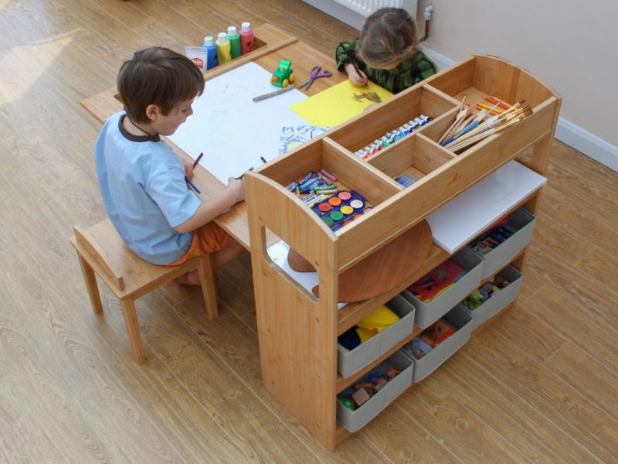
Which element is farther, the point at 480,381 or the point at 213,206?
the point at 480,381

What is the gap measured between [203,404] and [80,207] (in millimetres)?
1106

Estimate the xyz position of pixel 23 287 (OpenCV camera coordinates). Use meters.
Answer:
(-1.06, 0.20, 2.72)

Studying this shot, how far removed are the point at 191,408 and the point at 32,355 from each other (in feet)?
1.97

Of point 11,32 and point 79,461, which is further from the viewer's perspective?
point 11,32

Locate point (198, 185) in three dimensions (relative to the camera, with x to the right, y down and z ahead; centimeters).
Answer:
(-33, -13, 215)

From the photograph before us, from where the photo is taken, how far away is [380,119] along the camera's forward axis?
2062mm

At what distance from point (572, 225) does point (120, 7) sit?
2.84m

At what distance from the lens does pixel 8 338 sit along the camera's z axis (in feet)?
8.38

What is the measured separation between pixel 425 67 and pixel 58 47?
234cm

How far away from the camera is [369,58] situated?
2.25m

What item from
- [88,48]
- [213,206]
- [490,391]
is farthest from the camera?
[88,48]

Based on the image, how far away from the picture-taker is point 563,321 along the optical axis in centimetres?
262

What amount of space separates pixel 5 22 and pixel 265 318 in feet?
9.66

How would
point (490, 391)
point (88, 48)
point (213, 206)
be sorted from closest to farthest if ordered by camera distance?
point (213, 206) < point (490, 391) < point (88, 48)

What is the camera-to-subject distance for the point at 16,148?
3.31 meters

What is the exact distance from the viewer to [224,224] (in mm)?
2053

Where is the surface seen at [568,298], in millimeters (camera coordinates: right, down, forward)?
(951, 245, 2691)

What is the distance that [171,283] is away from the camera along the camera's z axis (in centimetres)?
269

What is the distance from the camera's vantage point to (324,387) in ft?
6.69

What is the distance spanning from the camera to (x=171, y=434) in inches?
90.5

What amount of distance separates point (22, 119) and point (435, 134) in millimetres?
2253
